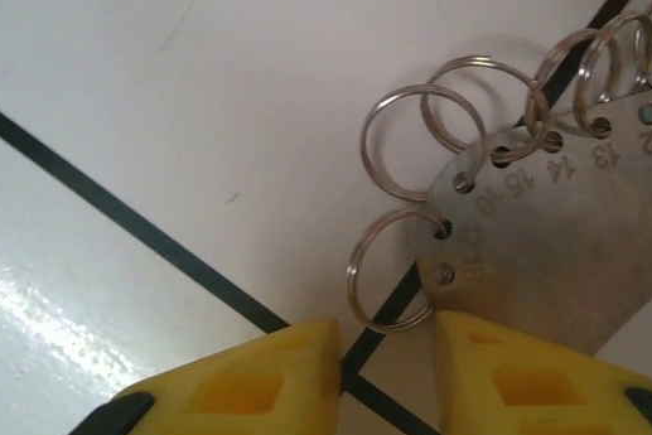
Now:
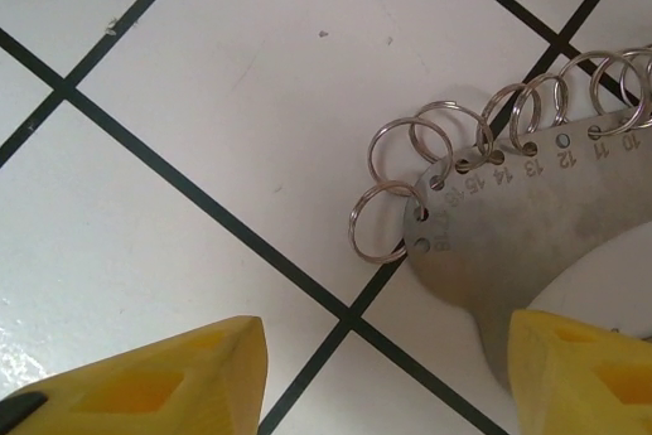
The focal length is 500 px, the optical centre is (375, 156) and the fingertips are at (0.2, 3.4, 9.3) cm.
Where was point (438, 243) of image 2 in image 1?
[467, 270]
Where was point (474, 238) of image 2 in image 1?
[520, 260]
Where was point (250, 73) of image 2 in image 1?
[184, 28]
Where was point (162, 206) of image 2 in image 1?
[65, 225]
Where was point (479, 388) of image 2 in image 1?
out of view
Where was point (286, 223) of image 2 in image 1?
[248, 247]
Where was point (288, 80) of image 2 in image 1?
[240, 35]
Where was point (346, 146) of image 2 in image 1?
[328, 131]
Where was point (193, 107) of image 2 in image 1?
[103, 81]
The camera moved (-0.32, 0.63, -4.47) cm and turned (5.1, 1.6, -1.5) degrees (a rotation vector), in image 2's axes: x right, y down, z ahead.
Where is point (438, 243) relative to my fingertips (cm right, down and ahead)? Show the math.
Match in image 1: (467, 270)
Lens distortion: small
Without the rotation = (467, 270) rotated by (-5.1, -1.6, 1.5) degrees = (451, 320)
Parallax in y = 320 - 243 = 77 px
Pixels from centre = 320 - 156 = 164 px
Depth = (focal length * move down - pixels from centre * move ahead) / parallax = (500 * 0.63 - 164 * (-4.47)) / 77 = (315 - (-733.08)) / 77 = 1048.08 / 77 = 13.6 cm
Right of the camera = (x - centre x) * depth / focal length = (438 - 375) * 13.6 / 500 = 1.7 cm
Down from the camera = (y - centre y) * depth / focal length = (243 - 156) * 13.6 / 500 = 2.4 cm
Offset = (right, down, depth) - fingertips = (1.7, 2.4, 13.6) - (0.2, 3.4, 9.3) = (1.5, -1.0, 4.3) cm
Between the fingers? no
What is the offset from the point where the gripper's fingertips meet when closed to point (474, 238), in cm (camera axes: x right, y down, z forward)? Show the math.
Match in image 1: (520, 260)
Lens distortion: small
Without the rotation = (520, 260) rotated by (-5.1, -1.6, 1.5) degrees = (505, 310)
Parallax in y = 310 - 238 = 72 px
Pixels from centre = 310 - 156 = 154 px
Depth = (focal length * move down - pixels from centre * move ahead) / parallax = (500 * 0.63 - 154 * (-4.47)) / 72 = (315 - (-688.38)) / 72 = 1003.38 / 72 = 13.9 cm
Right of the camera = (x - centre x) * depth / focal length = (474 - 375) * 13.9 / 500 = 2.8 cm
Down from the camera = (y - centre y) * depth / focal length = (238 - 156) * 13.9 / 500 = 2.3 cm
Offset = (right, down, depth) - fingertips = (2.8, 2.3, 13.9) - (0.2, 3.4, 9.3) = (2.6, -1.1, 4.6) cm
Between the fingers? no
